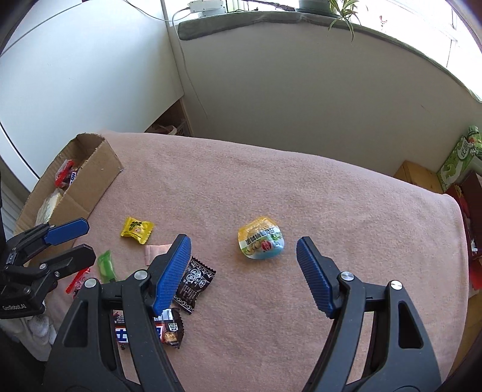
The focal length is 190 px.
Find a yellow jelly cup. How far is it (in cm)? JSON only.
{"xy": [261, 242], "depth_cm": 15.9}
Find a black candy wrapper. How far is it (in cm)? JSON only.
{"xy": [192, 281], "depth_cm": 14.9}
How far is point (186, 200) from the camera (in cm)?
21.2
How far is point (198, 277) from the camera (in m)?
0.15
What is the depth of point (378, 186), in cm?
19.1
